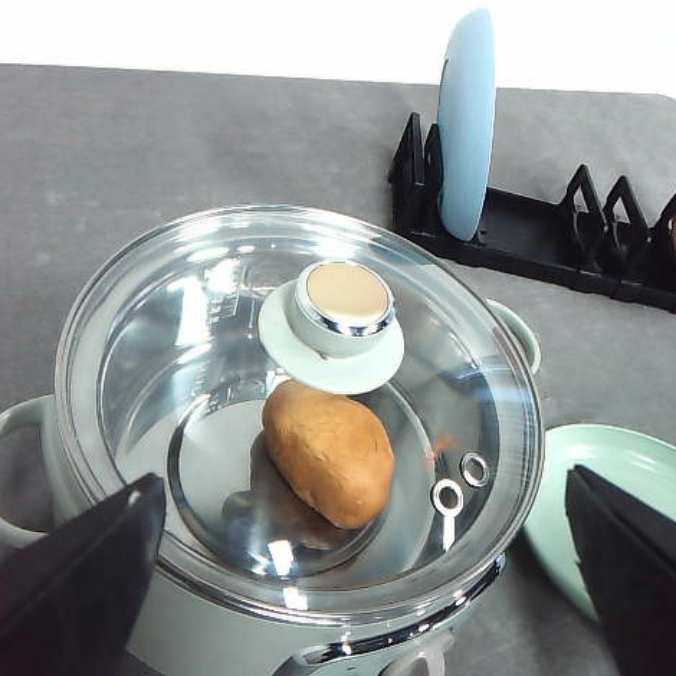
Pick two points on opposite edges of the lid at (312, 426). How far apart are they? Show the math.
True size ≈ 23.5 cm
Endpoints: (122, 252), (476, 576)
Size in pixels = sqrt((476 - 122)^2 + (576 - 252)^2) = 480 px
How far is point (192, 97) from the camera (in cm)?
70.7
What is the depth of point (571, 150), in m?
0.881
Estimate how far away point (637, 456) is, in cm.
54.2
